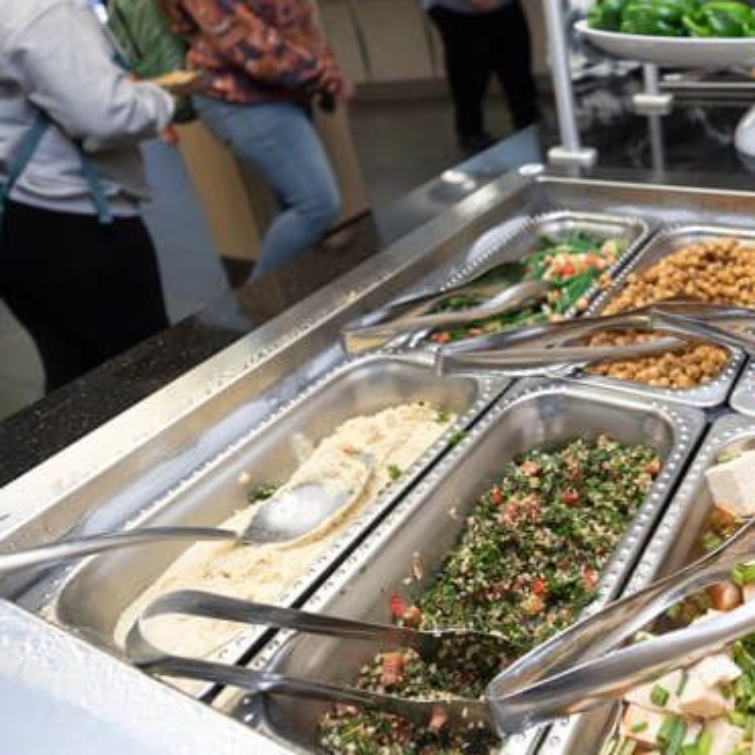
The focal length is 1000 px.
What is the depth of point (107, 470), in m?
0.535
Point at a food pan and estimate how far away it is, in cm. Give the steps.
Pixel: (441, 533)
Edges: (274, 733), (645, 398)
Apparent size = √((645 − 274)² + (733 − 398)²) = 500 px
Physical size ≈ 26.3 cm
Depth = focal length × physical size ÷ apparent size = 1000 × 26.3 ÷ 500 = 52.6 cm
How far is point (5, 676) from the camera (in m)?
0.402
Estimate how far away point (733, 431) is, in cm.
52.4
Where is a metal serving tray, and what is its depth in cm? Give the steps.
Pixel: (268, 464)
Edges: (60, 623), (468, 378)
Apparent size = √((468 − 60)² + (623 − 378)²) = 476 px
Physical size ≈ 27.4 cm
Depth = focal length × physical size ÷ apparent size = 1000 × 27.4 ÷ 476 = 57.6 cm
